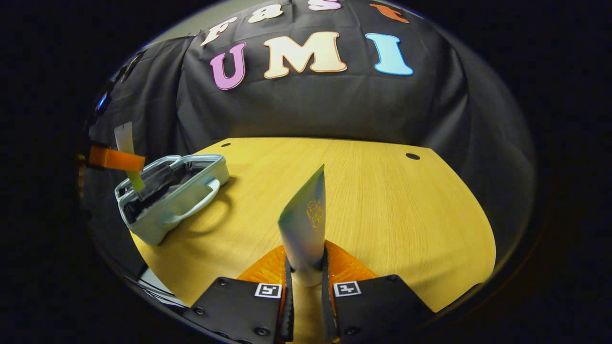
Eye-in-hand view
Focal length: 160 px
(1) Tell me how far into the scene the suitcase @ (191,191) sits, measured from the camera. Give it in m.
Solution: 0.257 m or so.
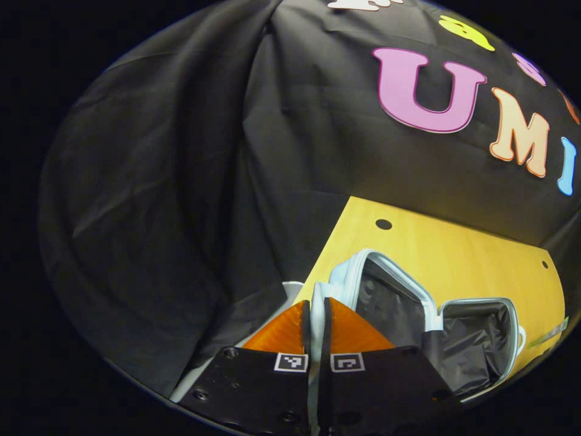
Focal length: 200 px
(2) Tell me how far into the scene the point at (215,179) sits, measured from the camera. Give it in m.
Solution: 0.511 m or so.
